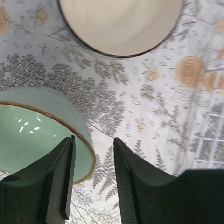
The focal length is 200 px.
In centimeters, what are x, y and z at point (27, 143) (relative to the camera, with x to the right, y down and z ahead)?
(-9.5, 3.5, 21.8)

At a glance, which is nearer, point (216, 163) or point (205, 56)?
point (205, 56)

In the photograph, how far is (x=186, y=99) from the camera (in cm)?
27.1

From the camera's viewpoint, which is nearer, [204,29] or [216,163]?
[204,29]

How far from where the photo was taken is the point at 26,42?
21.1 centimetres

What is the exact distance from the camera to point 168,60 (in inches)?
10.06

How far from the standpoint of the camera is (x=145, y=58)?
0.248m

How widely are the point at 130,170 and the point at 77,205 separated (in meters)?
0.205

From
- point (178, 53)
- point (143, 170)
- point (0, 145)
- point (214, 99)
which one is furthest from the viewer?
point (214, 99)

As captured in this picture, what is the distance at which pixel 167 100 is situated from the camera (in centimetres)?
26.5

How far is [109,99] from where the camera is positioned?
0.803 ft

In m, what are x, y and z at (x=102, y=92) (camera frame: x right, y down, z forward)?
(-0.012, -0.024, 0.241)

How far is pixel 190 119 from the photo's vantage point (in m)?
0.278

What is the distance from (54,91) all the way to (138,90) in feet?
0.334

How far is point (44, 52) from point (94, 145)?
0.405 ft

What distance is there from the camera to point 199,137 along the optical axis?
286 mm

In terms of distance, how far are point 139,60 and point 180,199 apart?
0.219 m
